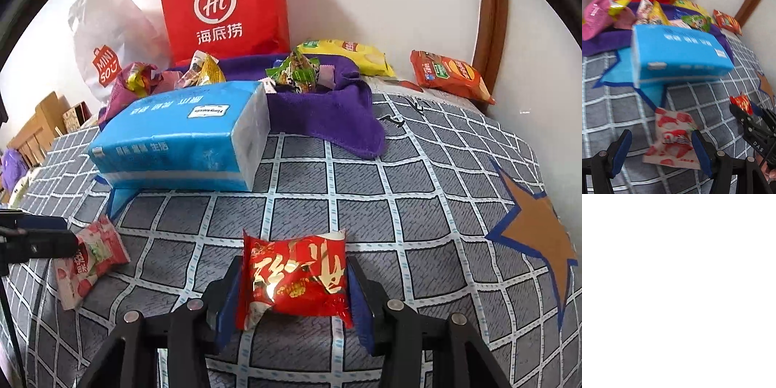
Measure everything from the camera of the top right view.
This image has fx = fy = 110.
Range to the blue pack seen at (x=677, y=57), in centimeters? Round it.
around 12 centimeters
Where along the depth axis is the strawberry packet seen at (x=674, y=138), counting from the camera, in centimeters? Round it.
around 11 centimeters
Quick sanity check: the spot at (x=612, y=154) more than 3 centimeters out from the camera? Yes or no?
yes
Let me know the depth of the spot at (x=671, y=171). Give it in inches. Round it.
around 4 inches
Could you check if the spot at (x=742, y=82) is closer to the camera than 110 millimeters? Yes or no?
no
